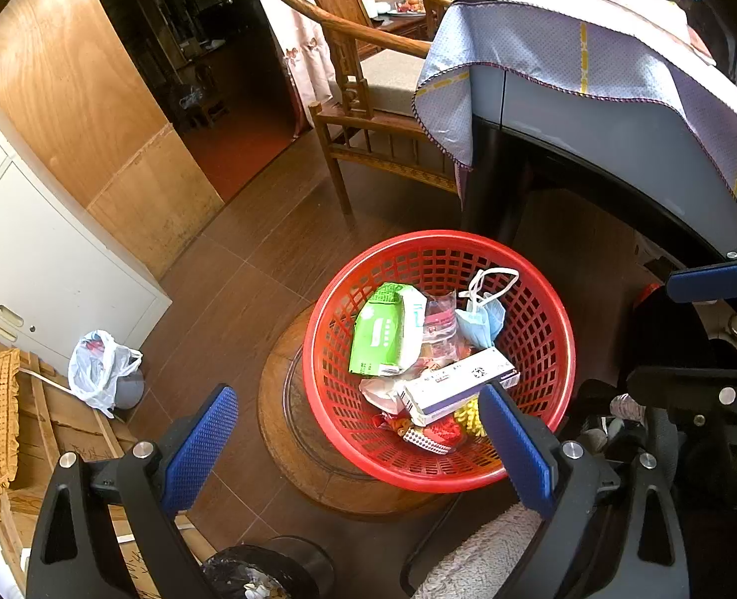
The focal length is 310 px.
Operator: Answer this for the image: the spot at (164, 274) closer to the camera than the spot at (249, 393)? Reply YES or NO.
Robot: NO
Operator: Guess how far the spot at (265, 246) is from the lens. [centimeters] Round it. Use a full sentence.
Robot: By my estimate, the spot at (265, 246) is 109 centimeters from the camera.
Operator: I want to know how far the spot at (431, 88) is from the camera. [centimeters] Round it. Use a full sentence.
Robot: Along the camera's viewing axis, the spot at (431, 88) is 18 centimeters out.
Operator: Does the spot at (115, 221) or the spot at (352, 332) sit farther from the camera? Use a full sentence.
Robot: Of the spot at (115, 221) and the spot at (352, 332), the one with the larger depth is the spot at (115, 221).
Operator: Work out how far the spot at (521, 450) is from the camera's viewpoint. [centimeters] Round it. Use a full sentence.
Robot: The depth of the spot at (521, 450) is 7 centimeters.
